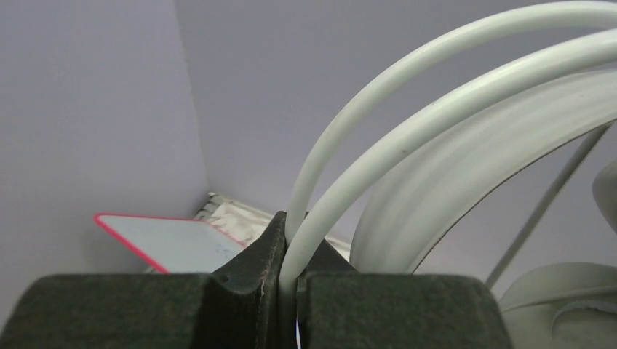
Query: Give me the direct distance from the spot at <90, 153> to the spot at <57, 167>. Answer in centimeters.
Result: Just about 5.1 cm.
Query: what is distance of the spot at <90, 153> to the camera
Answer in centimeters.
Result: 48.3 cm.
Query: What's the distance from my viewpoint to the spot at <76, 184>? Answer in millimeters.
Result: About 479 mm from the camera.
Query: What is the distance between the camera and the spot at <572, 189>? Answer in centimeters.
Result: I'd estimate 48.0 cm.
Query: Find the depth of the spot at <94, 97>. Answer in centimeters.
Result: The camera is 45.9 cm from the spot at <94, 97>.
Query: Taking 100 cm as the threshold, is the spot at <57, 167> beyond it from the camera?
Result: No.
